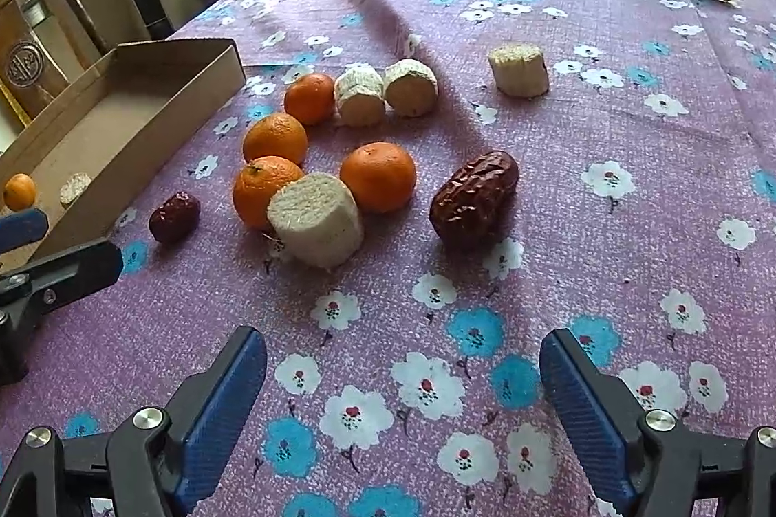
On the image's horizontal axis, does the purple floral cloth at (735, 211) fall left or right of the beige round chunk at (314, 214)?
right

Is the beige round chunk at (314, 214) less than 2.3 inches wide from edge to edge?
Yes

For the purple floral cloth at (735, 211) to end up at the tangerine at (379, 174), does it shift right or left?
left

